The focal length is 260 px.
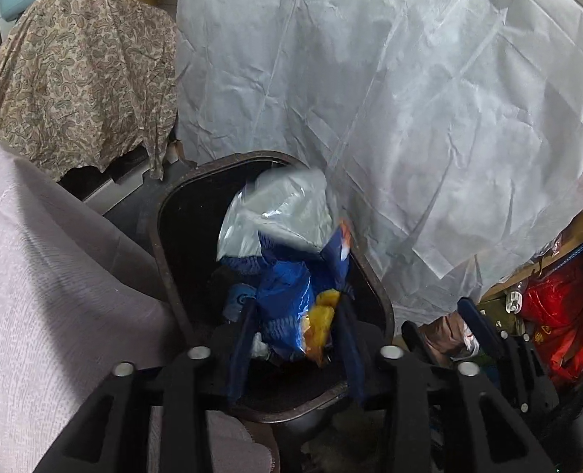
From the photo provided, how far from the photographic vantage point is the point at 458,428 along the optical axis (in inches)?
1.73

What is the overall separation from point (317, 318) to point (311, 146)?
307mm

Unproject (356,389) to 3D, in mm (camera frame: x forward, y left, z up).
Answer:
(69, -20, -47)

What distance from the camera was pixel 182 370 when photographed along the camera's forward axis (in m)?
0.066

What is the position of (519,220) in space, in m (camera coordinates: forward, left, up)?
(0.199, -0.241, 0.017)

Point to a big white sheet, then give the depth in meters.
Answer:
(424, 122), 0.224 meters

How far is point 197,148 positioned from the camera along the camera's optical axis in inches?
25.53

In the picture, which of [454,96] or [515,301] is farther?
[515,301]

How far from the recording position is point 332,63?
0.845 ft

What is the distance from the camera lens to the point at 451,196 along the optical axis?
242 millimetres

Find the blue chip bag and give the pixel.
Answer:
(291, 288)

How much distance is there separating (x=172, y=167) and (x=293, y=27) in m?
0.817

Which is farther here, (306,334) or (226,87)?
(226,87)

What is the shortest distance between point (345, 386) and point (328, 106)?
1.056 feet

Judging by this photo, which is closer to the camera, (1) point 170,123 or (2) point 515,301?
(2) point 515,301

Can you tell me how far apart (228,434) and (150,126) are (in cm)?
81.1

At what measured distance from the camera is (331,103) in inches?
11.65

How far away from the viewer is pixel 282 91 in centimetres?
34.9

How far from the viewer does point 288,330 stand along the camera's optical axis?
0.366ft

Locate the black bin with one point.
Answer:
[167,249]

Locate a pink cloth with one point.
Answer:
(39, 284)
